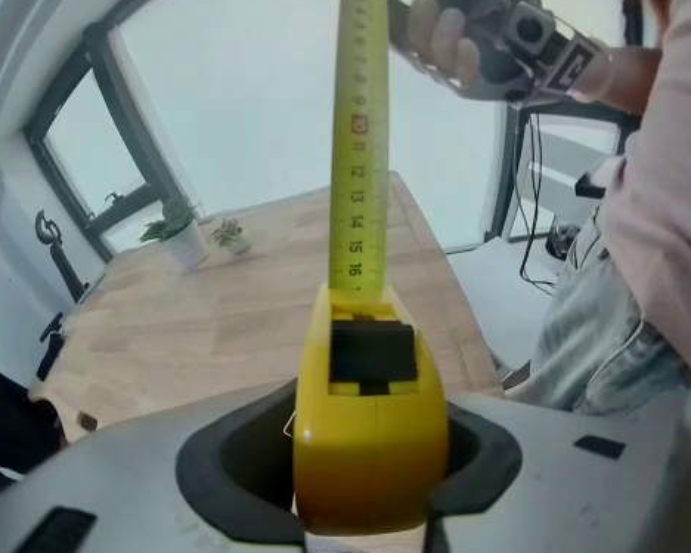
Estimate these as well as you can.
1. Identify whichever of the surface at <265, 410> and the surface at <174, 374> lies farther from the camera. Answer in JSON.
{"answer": "surface at <174, 374>"}
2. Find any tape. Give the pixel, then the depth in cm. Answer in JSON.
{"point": [358, 121], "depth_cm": 10.2}
